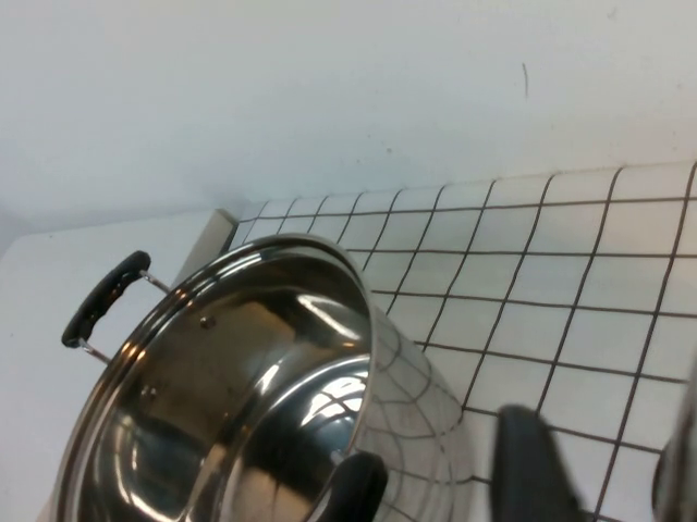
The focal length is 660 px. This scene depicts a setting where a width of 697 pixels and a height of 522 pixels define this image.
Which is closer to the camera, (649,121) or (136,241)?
(649,121)

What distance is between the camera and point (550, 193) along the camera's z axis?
0.493 m

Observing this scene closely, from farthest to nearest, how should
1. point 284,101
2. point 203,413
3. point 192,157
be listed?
1. point 192,157
2. point 284,101
3. point 203,413

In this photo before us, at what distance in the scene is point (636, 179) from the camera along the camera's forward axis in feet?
1.485

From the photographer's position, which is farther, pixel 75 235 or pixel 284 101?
pixel 75 235

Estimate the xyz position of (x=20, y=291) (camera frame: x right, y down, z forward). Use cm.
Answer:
(-48.4, 2.4, 98.6)

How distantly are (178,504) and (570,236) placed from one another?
0.324m

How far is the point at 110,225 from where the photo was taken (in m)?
0.926

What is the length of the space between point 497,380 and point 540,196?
0.154 meters

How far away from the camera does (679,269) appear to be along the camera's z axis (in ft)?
1.301

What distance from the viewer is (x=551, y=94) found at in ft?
1.432

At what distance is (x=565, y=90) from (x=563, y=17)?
56mm

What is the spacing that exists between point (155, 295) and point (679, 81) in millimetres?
564

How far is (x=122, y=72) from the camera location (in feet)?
1.997

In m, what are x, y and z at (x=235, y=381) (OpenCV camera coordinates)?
(-0.083, 0.079, 0.491)

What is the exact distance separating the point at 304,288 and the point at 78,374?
421 mm

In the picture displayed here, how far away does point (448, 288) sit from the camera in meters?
0.498

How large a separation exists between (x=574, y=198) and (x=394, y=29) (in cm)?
17.4

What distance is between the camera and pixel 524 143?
0.486 m

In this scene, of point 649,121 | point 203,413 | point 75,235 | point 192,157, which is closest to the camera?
point 649,121

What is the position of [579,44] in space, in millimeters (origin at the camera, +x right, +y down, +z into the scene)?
(138, -137, 395)

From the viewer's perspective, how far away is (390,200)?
59.4 centimetres

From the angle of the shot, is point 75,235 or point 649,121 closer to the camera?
point 649,121
